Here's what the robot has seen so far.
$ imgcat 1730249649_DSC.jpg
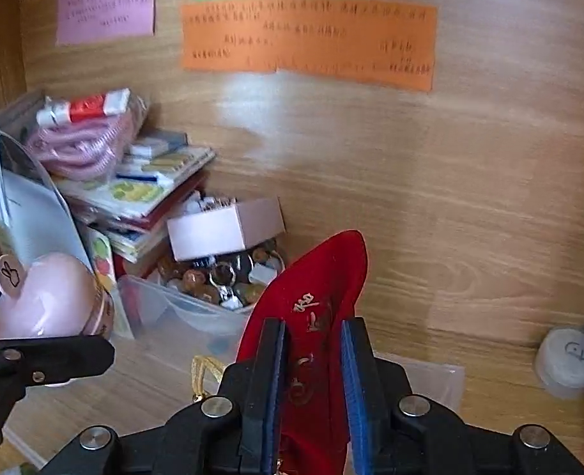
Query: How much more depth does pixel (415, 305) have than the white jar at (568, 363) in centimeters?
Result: Approximately 8.4 centimeters.
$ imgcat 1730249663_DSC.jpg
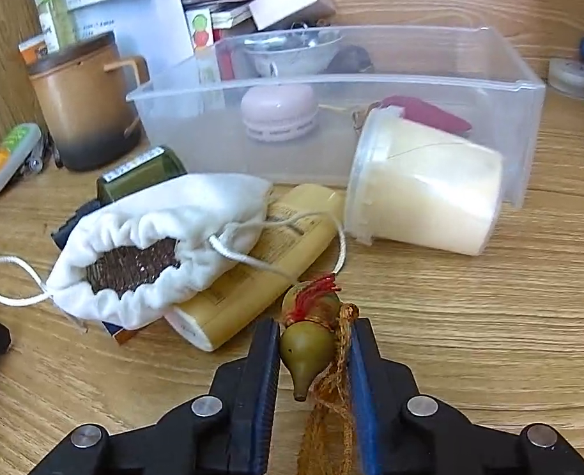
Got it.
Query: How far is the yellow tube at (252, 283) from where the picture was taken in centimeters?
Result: Approximately 16.2 centimeters.
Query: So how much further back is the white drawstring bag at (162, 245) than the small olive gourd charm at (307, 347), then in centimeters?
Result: Approximately 3.7 centimeters.
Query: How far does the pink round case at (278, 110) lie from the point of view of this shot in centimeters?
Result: Approximately 22.0 centimeters.
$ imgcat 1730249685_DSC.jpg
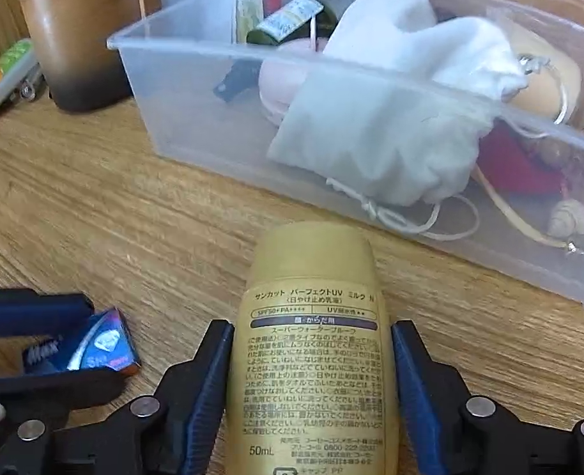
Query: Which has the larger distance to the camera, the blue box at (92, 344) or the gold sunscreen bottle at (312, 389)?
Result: The blue box.
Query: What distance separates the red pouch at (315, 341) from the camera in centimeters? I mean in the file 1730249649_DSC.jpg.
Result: Approximately 11.0 centimeters.
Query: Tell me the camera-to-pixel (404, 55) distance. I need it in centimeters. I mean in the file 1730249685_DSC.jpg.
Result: Approximately 13.8 centimeters.
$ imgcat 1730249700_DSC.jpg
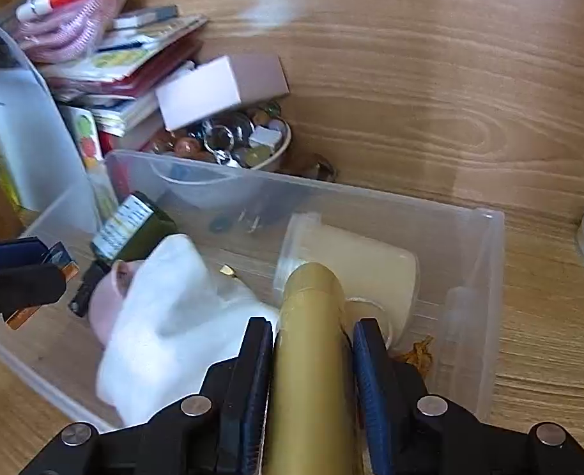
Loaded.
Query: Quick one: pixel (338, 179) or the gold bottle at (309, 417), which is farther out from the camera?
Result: Pixel (338, 179).
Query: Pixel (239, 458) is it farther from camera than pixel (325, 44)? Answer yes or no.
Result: No.
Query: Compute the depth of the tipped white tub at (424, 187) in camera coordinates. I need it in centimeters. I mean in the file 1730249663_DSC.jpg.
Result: Approximately 15.8 centimeters.
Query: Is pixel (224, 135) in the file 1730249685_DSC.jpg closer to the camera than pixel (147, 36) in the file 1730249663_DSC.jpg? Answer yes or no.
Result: Yes.
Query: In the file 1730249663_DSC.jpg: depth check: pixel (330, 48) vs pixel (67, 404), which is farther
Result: Pixel (330, 48).
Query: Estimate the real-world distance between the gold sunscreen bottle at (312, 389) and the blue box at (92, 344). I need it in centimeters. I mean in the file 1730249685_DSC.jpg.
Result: Approximately 8.9 centimeters.
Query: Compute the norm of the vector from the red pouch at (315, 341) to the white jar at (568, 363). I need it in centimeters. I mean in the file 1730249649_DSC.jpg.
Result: Approximately 28.2 centimeters.
